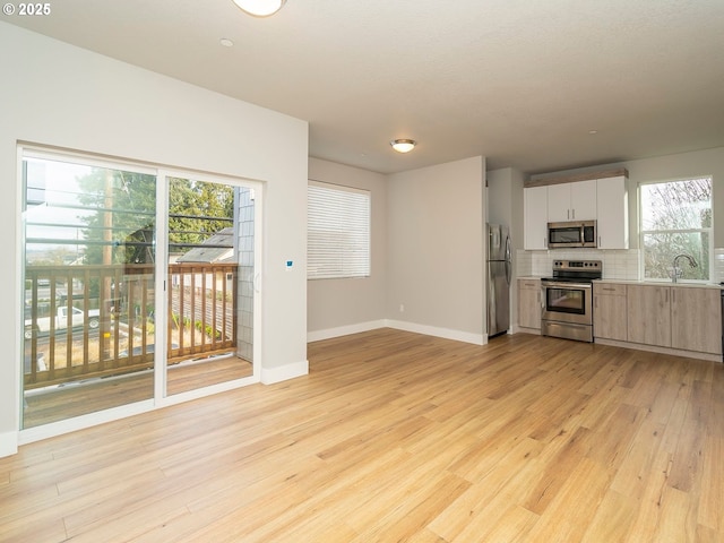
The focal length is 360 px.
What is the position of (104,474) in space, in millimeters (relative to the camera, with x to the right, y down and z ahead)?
(-1557, 1229, 2170)

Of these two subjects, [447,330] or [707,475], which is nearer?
[707,475]

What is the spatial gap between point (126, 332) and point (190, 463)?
1.36m

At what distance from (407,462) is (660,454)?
1.70 m

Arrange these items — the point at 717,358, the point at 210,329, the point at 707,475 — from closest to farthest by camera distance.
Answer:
the point at 707,475
the point at 210,329
the point at 717,358

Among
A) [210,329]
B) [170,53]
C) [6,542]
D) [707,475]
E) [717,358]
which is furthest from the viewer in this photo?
[717,358]

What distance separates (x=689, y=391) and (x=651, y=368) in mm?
813

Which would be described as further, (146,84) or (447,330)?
(447,330)

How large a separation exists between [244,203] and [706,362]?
5.90 metres

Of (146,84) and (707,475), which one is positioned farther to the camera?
(146,84)

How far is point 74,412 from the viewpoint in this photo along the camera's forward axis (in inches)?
109

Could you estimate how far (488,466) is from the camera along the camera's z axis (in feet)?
7.41

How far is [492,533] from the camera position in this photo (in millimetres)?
1711

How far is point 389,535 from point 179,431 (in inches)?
71.9

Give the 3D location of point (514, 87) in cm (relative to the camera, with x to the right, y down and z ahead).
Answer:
(137, -165, 322)

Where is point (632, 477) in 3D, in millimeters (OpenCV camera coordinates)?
(1618, 1233, 2141)

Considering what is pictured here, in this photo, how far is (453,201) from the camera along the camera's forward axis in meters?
5.73

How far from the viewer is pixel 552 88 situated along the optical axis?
3246 mm

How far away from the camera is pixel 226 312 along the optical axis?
12.4 ft

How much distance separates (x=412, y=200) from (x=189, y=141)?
3.99 meters

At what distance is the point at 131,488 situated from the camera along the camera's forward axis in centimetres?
205

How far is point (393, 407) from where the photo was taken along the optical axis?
313 centimetres

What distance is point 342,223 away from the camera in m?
6.09
